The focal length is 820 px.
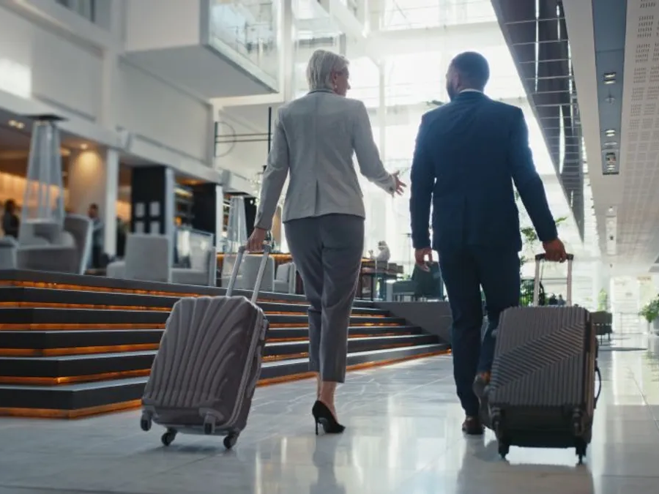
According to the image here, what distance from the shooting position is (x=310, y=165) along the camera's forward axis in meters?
3.13

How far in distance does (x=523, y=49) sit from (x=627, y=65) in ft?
3.16

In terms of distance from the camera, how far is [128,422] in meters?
3.43

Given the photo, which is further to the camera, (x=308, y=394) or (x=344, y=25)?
(x=344, y=25)

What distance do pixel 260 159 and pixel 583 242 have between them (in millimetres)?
9668

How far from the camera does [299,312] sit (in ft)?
30.0

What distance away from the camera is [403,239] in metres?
25.1

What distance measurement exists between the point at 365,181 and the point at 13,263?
1490 cm

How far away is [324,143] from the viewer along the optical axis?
3.15m

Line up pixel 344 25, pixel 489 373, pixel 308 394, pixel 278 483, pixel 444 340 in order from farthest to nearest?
pixel 344 25 → pixel 444 340 → pixel 308 394 → pixel 489 373 → pixel 278 483

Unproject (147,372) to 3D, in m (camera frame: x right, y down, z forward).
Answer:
(-1.07, 0.74, 4.84)

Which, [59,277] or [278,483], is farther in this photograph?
[59,277]

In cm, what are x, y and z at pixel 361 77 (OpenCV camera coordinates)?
(100, -533, 2574)

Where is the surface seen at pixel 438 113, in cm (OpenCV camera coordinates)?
(41, -51, 310)

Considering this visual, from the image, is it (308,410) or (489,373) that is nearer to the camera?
(489,373)

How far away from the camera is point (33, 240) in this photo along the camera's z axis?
27.7 ft

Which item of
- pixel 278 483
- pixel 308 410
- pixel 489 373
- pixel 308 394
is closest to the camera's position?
pixel 278 483

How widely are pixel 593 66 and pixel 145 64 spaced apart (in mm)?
10750

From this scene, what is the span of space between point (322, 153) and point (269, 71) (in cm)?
1513

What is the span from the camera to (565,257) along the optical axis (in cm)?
283

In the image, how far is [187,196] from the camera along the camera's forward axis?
19.0m

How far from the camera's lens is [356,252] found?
311 cm

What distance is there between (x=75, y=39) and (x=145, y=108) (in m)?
2.38
